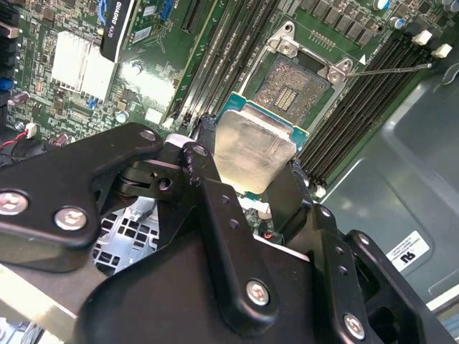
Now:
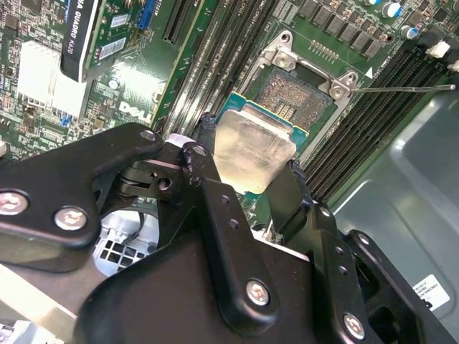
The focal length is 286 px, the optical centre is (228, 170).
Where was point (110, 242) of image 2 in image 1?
[126, 220]
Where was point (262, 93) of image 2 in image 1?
[268, 78]
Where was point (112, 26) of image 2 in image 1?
[144, 14]
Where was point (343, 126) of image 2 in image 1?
[339, 108]
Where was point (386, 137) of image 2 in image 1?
[378, 119]
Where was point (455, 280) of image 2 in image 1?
[434, 232]
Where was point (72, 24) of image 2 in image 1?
[113, 12]
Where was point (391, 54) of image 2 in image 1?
[381, 42]
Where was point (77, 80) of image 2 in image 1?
[113, 61]
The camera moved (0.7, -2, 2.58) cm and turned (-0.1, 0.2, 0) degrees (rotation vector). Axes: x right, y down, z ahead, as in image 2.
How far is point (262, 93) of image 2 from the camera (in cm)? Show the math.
Same point in image 1: (268, 78)
Lens distortion: small
Without the rotation = (268, 78) rotated by (0.1, -0.2, 0) degrees = (267, 77)
Disparity in y = 77 - 93 = -16 px
Pixels from centre = 77 - 170 = -93 px
Depth = (focal length × move down - pixels from centre × move ahead) / disparity = (286 × (-2) - (-93) × 2.58) / (-16) = (-572 - (-239.94)) / (-16) = -332.06 / (-16) = 20.8 cm
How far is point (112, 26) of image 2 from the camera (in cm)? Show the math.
Same point in image 1: (144, 14)
Lens distortion: small
Without the rotation = (144, 14) rotated by (0.1, -0.2, 0) degrees = (143, 13)
Disparity in x = 143 - 112 = 31 px
Pixels from centre = 143 - 228 = -85 px
Depth = (focal length × move right - pixels from centre × move ahead) / disparity = (286 × 0.7 - (-85) × 2.58) / 31 = (200.2 - (-219.3)) / 31 = 419.5 / 31 = 13.5 cm
